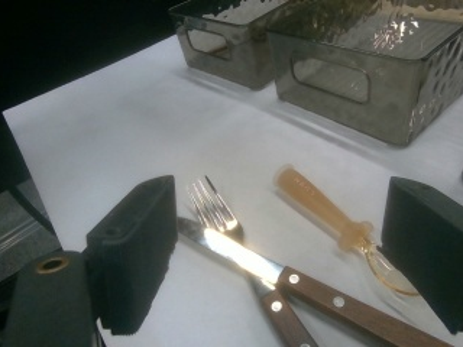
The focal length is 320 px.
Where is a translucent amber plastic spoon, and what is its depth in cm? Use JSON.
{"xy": [352, 232], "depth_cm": 19.9}
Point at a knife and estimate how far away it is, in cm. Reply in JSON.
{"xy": [337, 305], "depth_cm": 16.7}
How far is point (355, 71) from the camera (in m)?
0.248
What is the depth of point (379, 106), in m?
0.244
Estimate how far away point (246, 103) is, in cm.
35.4
